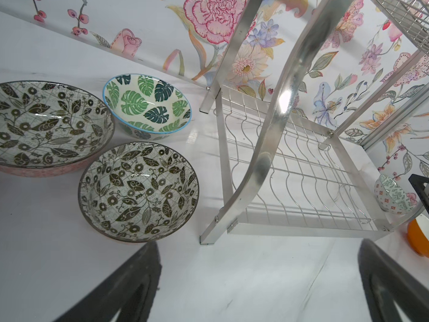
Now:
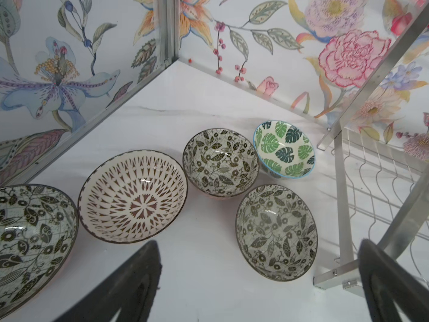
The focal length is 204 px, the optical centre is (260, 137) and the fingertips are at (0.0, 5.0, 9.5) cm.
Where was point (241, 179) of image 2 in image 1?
[91, 147]
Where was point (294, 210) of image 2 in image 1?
[171, 166]
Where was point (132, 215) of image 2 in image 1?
out of view
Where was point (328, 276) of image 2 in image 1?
[211, 227]
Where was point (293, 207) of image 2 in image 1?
[169, 164]
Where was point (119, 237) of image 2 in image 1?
out of view
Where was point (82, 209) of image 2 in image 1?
out of view
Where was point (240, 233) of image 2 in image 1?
[95, 209]
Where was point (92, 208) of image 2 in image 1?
out of view
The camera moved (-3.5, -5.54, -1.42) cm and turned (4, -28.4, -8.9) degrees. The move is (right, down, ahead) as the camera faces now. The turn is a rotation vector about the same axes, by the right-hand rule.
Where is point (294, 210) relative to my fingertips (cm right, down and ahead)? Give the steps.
Match in image 1: (171, 166)
Lens distortion: small, but non-square pixels can throw off triangulation
Depth by eye ≈ 31.5 cm
Right of the camera ≈ 5.4 cm
Down from the camera ≈ 10.6 cm
Offset = (right, down, depth) - fingertips = (5.4, 10.6, 31.5) - (0.0, 5.0, 9.5) = (5.4, 5.6, 22.0) cm
Is that point where the fingertips would close? no
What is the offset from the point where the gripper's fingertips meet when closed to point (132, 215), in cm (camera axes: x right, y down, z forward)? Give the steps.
Match in image 1: out of view, so can't triangulate
Depth by eye ≈ 26.6 cm
Right of the camera ≈ -16.8 cm
Down from the camera ≈ 9.6 cm
Offset = (right, down, depth) - fingertips = (-16.8, 9.6, 26.6) - (0.0, 5.0, 9.5) = (-16.8, 4.6, 17.1) cm
Is that point where the fingertips would close? no
